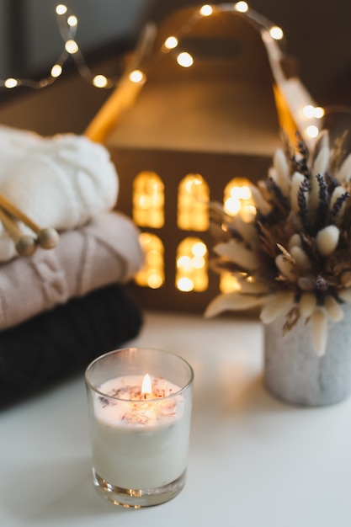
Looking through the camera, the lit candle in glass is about 27.3 inches away.
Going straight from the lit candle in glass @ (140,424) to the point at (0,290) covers 5.7 inches.
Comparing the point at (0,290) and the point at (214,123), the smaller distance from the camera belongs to the point at (0,290).
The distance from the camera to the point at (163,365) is 29.6 inches.
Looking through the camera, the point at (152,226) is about 36.9 inches away.
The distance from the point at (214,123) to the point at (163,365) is 10.5 inches.
